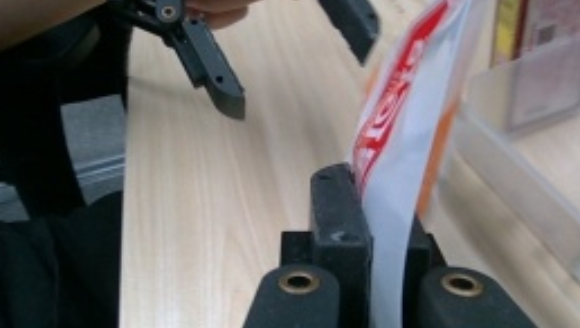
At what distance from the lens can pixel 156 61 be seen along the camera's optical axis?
0.48m

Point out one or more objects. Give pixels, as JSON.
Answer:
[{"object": "clear bin", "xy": [547, 201]}]

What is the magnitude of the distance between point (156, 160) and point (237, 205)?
86 mm

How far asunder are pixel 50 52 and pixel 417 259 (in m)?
0.44

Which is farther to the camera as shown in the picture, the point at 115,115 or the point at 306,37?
the point at 115,115

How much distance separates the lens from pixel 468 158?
0.30 meters

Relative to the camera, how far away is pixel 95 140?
149.7 centimetres

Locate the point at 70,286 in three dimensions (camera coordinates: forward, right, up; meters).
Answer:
(0.370, -0.165, -0.092)

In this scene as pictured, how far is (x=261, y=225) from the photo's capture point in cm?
30.8

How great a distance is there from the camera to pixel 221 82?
0.628 feet

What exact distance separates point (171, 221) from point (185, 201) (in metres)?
0.02

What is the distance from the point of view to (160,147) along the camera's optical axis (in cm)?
38.2

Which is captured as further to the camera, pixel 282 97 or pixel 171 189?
pixel 282 97

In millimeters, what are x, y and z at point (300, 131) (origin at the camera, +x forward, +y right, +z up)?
(366, 8, 24)

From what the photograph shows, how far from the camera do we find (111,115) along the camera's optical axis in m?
1.57

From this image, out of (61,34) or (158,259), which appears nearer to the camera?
(158,259)

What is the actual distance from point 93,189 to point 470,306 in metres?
1.42

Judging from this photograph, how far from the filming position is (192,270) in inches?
11.52
